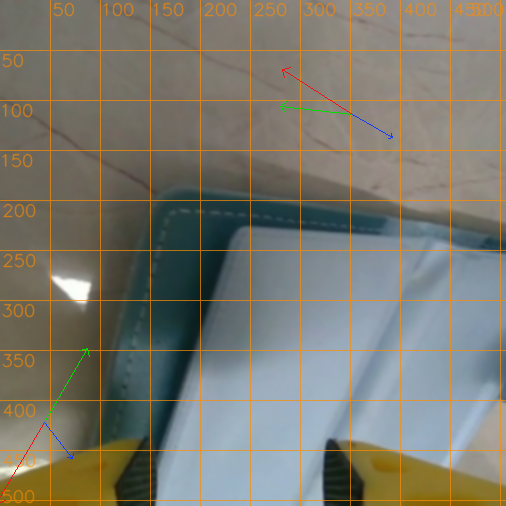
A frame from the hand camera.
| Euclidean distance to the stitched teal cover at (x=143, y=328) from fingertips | 3.2 cm |
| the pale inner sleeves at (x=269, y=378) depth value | 10.8 cm |
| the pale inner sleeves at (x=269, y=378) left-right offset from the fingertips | 0.6 cm right |
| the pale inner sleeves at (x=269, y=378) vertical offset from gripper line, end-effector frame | 0.5 cm up |
